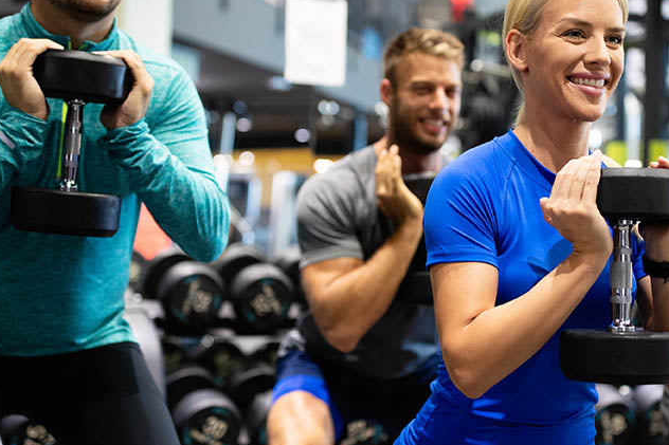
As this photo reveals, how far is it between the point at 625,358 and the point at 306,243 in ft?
4.64

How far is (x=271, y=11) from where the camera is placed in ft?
32.7

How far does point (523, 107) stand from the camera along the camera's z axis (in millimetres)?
1692

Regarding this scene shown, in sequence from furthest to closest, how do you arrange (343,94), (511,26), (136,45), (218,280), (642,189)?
(343,94) → (218,280) → (136,45) → (511,26) → (642,189)

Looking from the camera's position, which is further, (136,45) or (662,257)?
(136,45)

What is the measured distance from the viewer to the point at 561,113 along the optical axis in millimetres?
1595

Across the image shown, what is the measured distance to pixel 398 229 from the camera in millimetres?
2476

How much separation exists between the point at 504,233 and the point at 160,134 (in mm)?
826

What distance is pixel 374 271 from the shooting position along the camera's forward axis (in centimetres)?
248

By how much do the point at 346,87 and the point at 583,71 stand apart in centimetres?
877

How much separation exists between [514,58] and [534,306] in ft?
1.57

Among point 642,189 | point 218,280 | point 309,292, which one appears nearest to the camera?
point 642,189

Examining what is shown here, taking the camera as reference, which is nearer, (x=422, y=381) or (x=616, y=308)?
(x=616, y=308)

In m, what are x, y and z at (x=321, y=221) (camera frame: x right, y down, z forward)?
(-0.03, 0.00, 2.65)

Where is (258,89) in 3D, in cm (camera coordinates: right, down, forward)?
(-76, -136, 1096)

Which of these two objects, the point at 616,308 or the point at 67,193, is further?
the point at 67,193

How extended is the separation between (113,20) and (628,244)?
1147mm

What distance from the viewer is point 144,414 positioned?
1930 mm

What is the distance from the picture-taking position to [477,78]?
630 cm

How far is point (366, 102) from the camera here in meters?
11.4

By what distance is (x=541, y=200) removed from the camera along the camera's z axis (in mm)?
1411

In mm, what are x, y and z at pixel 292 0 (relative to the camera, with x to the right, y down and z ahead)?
(-183, -1006, 4868)

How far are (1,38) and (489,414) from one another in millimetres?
1159
